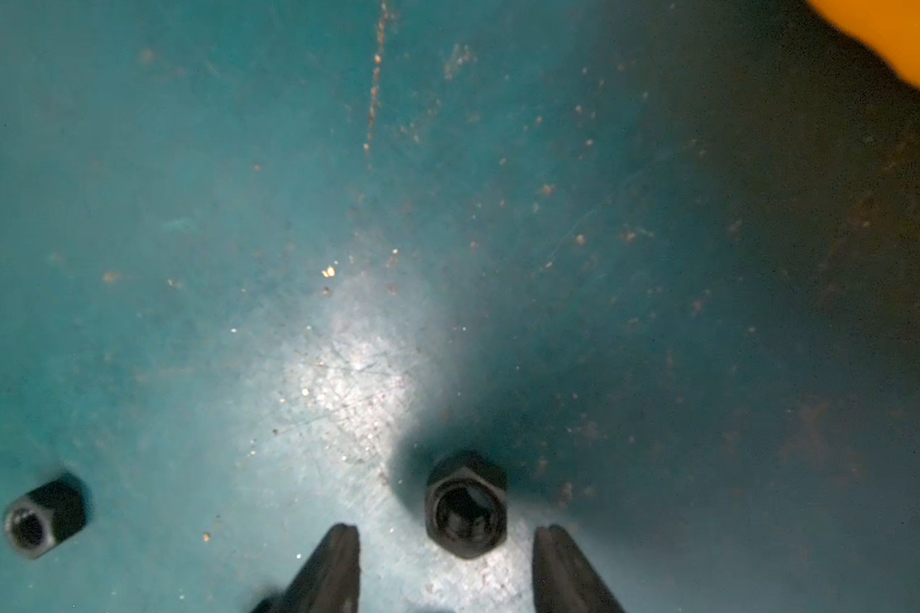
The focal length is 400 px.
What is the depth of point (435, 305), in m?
0.11
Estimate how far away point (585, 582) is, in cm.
7.4
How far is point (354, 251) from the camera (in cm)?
11.0
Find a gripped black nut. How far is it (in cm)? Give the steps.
Location: (46, 515)
Edges: (30, 491), (60, 542)
Size in pixels = sqrt((60 - 30)^2 + (542 - 491)^2) = 59 px
Actual size: about 1.7 cm
Distance = focal length * actual size / size in pixels = 400 * 1.7 / 59 = 11.5 cm
